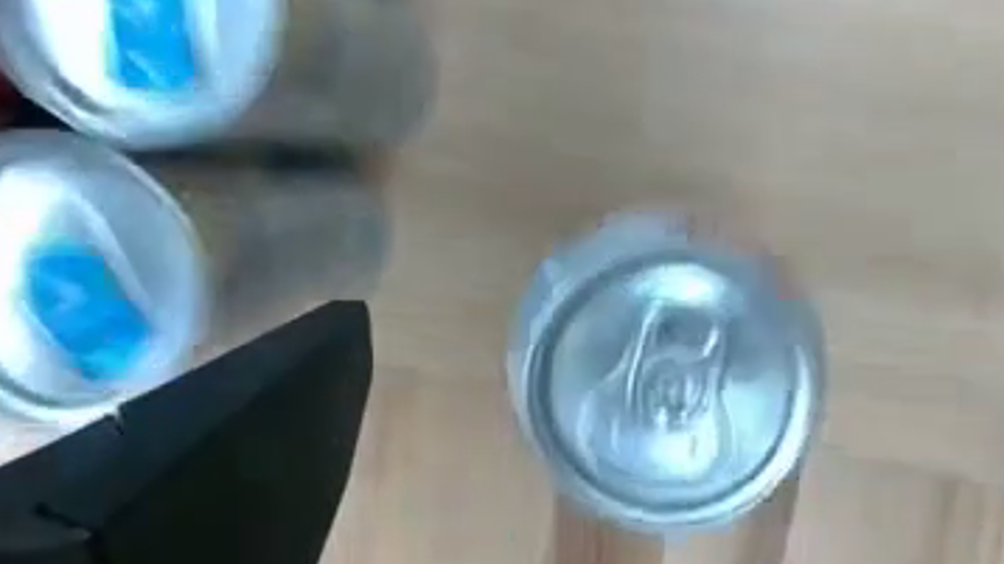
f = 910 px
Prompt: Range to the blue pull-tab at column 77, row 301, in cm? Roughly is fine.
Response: 16cm.

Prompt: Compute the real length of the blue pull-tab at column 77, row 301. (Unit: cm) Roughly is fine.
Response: About 3cm, I think.

